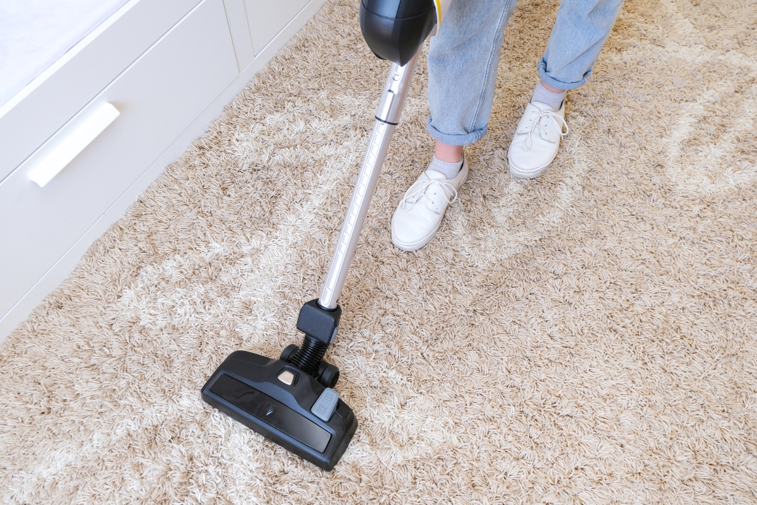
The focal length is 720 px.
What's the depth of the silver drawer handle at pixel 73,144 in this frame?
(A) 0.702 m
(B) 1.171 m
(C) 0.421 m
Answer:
B
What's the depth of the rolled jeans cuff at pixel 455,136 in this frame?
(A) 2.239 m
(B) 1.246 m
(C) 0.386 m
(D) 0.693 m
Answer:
B
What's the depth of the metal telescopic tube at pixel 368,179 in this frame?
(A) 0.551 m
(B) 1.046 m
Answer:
B
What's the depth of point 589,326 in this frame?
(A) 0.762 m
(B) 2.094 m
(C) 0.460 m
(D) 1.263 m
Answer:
D
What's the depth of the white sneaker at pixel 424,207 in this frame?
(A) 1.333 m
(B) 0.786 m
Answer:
A
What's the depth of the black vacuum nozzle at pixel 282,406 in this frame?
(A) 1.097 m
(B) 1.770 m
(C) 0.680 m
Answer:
A
